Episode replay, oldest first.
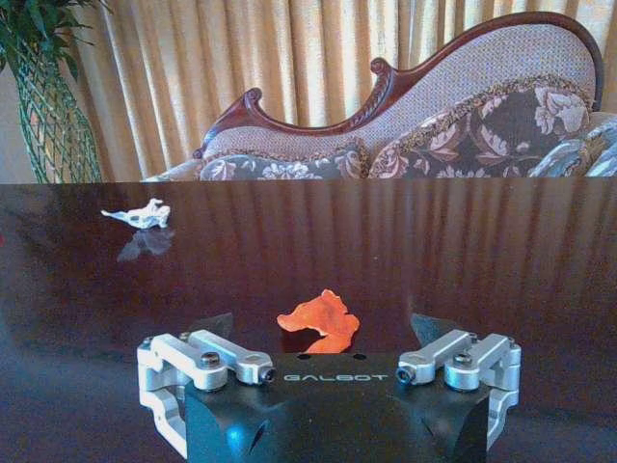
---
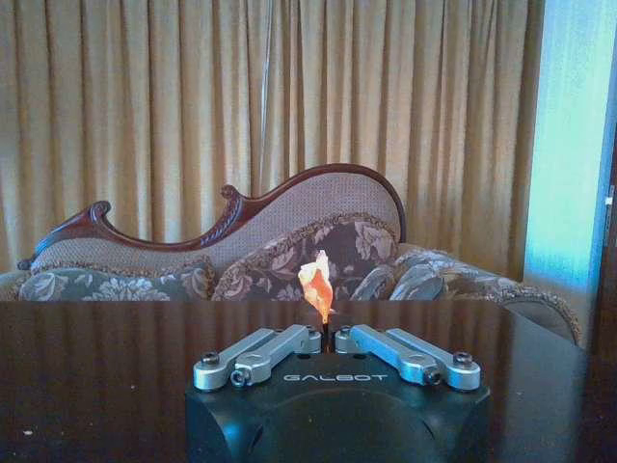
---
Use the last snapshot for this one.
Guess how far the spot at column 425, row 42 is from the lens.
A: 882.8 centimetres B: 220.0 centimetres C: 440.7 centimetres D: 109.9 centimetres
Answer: B
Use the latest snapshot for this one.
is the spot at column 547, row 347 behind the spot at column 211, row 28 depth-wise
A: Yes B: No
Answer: B
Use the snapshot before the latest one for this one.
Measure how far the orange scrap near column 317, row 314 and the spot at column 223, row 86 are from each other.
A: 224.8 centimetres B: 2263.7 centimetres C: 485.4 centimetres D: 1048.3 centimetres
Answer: A
